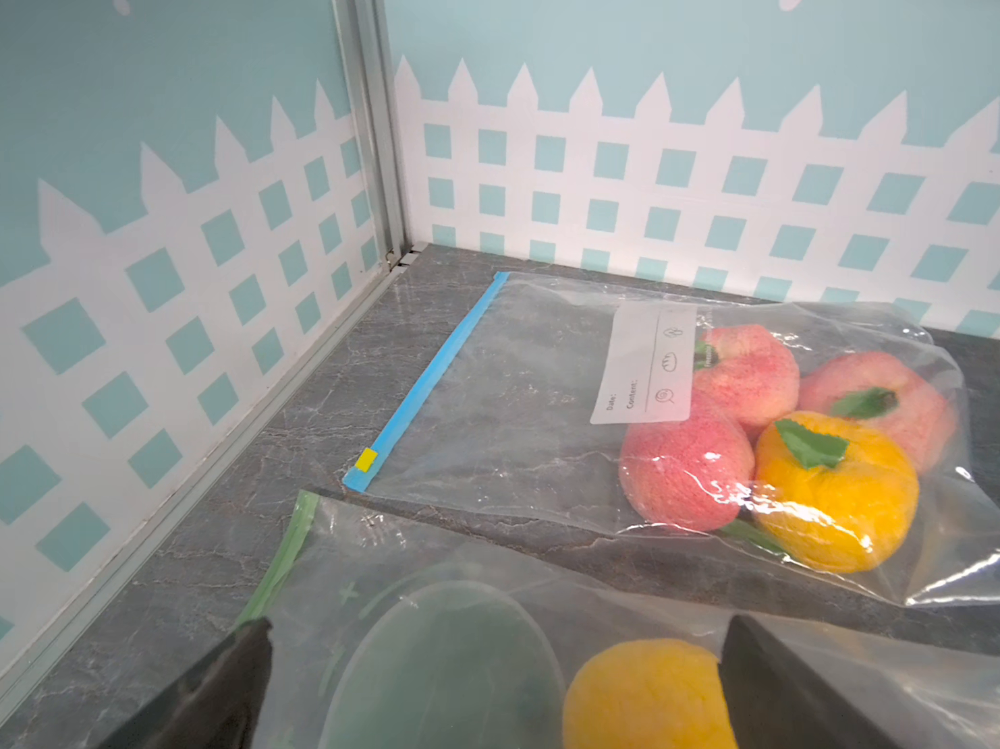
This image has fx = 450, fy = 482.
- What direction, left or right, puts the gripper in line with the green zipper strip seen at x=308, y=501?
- left
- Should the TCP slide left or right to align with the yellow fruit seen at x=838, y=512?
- right
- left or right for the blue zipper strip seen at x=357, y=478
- left
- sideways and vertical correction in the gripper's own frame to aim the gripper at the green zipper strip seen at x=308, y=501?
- 11.0 centimetres to the left / 8.5 centimetres down
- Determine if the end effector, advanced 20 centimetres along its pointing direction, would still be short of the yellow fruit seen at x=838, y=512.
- no
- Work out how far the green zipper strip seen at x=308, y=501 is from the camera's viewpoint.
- 26.5 centimetres
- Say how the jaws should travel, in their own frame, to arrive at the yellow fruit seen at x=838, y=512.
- 15.3 centimetres to the right / 4.9 centimetres down / 9.5 centimetres forward
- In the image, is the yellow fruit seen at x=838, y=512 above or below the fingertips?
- above
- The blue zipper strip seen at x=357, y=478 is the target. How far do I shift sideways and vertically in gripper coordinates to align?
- 8.5 centimetres to the left / 8.4 centimetres down
